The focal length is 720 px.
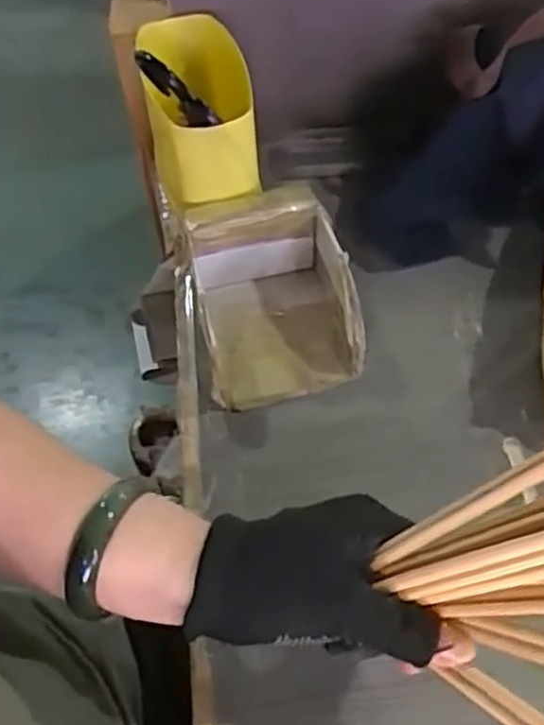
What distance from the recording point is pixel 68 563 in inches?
13.36

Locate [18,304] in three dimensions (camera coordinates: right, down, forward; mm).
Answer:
(-501, -113, 1452)

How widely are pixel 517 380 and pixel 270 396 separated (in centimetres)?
16.4

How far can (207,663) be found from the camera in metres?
0.381

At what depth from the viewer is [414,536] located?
1.042 ft

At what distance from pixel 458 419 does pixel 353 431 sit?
2.69 inches

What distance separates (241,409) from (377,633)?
0.655 feet

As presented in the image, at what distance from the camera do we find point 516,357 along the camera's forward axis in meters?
0.484

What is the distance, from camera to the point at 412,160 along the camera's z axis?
555 mm

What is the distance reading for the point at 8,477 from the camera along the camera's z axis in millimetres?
338

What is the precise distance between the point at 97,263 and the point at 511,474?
128.9 centimetres

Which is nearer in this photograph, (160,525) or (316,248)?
(160,525)

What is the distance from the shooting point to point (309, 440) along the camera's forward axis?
463 millimetres

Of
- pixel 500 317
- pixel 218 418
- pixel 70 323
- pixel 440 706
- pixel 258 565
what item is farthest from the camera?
pixel 70 323

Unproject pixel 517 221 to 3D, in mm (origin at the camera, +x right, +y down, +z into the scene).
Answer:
(197, -112, 573)

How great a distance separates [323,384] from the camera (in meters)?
0.487

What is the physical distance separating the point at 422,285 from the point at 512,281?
0.227 ft

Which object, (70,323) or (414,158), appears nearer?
(414,158)

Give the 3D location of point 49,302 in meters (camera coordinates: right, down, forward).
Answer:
(-0.442, -0.119, 1.459)

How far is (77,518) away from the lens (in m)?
0.340

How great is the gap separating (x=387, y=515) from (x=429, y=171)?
1.040 ft

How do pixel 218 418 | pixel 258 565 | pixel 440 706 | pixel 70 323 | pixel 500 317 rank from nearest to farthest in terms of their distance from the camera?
pixel 258 565
pixel 440 706
pixel 218 418
pixel 500 317
pixel 70 323

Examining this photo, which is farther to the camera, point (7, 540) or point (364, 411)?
point (364, 411)
